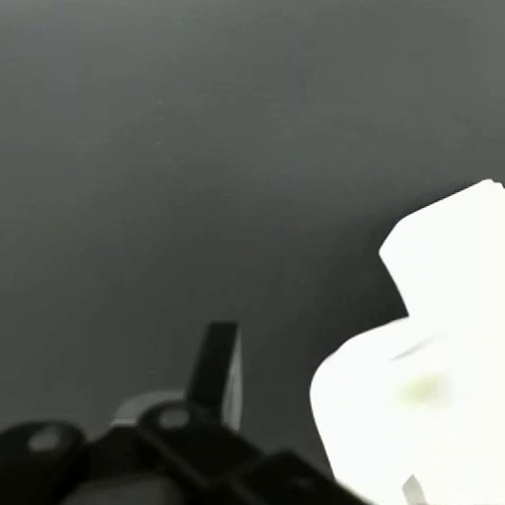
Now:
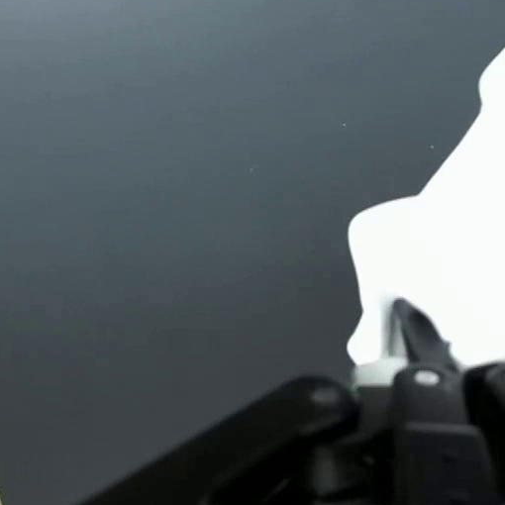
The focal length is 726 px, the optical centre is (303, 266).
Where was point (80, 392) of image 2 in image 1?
out of view
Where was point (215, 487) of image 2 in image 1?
on the gripper
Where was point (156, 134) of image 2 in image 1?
out of view
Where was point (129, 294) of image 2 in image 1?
out of view
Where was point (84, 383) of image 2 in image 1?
out of view
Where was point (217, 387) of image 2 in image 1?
out of view
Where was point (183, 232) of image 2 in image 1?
out of view
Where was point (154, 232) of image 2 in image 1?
out of view
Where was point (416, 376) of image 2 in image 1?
on the gripper
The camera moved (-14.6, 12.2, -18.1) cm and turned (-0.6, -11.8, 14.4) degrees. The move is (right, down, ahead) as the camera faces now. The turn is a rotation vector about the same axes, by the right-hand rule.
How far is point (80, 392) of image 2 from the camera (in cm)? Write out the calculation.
Same point in image 1: out of view, so can't triangulate
Depth by eye ≈ 59.1 cm
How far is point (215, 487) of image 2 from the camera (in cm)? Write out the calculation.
Same point in image 1: it moves with the camera, so can't triangulate
Depth by eye ≈ 9.7 cm
